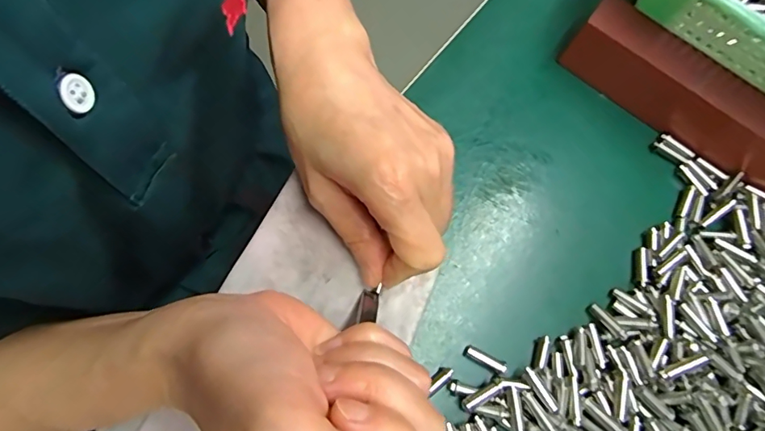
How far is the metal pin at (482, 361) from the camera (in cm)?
22.5
